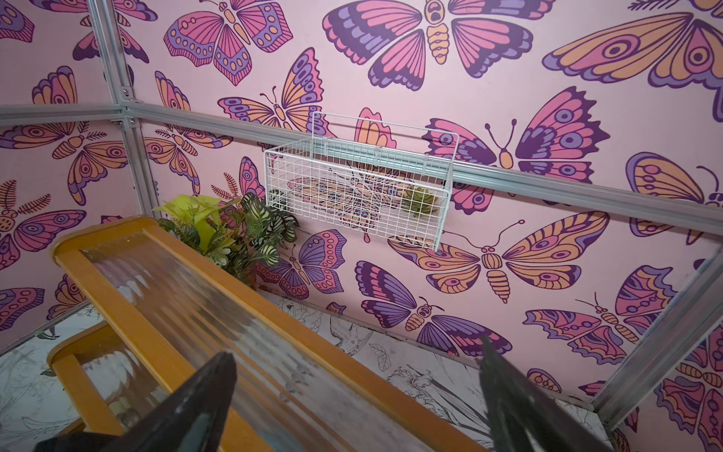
<question>In this photo, does the point at [478, 193] lie less than 190 millimeters from the point the shot was taken from?
A) No B) Yes</question>
<answer>A)</answer>
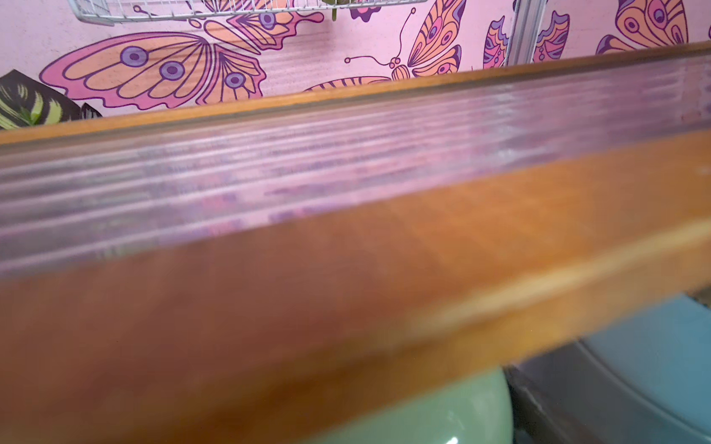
<question>In this photo, does the point at [563, 4] lie less than 900 millimeters from the point the shot was taken from?
A) No B) Yes</question>
<answer>B)</answer>
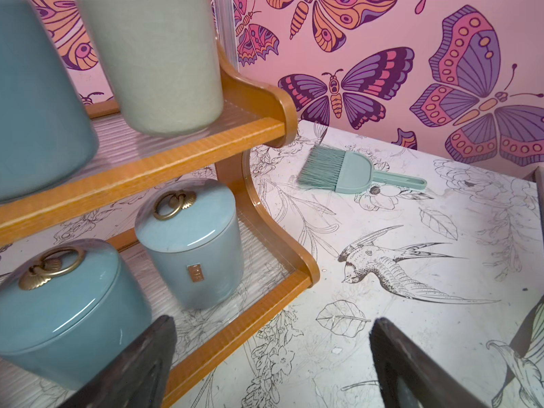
<question>In this photo, does the point at [215, 258] lie less than 400 millimeters from the point the shot was taken from?
A) No B) Yes</question>
<answer>B)</answer>
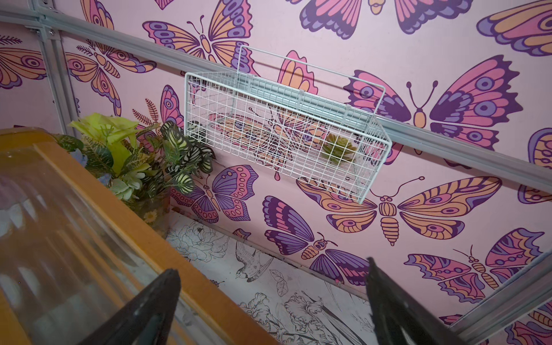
<question>In this photo, does the point at [396, 328] lie less than 200 millimeters from the point the shot was taken from?
A) No B) Yes</question>
<answer>B)</answer>
